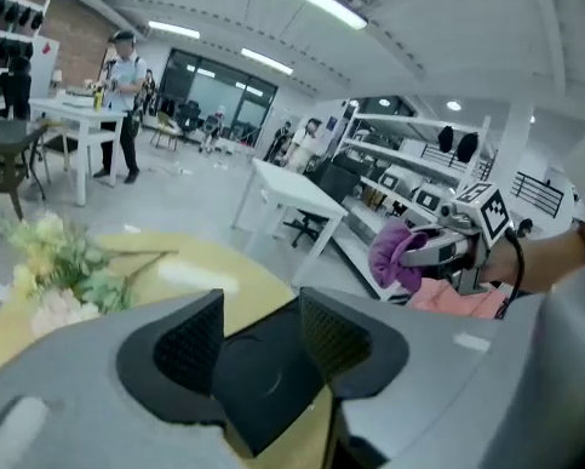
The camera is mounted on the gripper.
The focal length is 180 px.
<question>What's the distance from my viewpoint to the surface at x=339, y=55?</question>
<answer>8.0 feet</answer>
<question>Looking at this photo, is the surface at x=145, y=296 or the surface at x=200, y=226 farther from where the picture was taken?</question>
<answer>the surface at x=200, y=226</answer>
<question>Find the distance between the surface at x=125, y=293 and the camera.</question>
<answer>0.7 feet</answer>
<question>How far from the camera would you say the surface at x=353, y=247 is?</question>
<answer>8.5 feet</answer>
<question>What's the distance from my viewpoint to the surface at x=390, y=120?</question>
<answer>6.7 feet</answer>
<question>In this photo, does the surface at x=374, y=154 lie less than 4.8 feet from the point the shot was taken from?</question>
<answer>no</answer>
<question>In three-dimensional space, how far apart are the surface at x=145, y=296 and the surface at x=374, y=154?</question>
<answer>9.9 feet</answer>
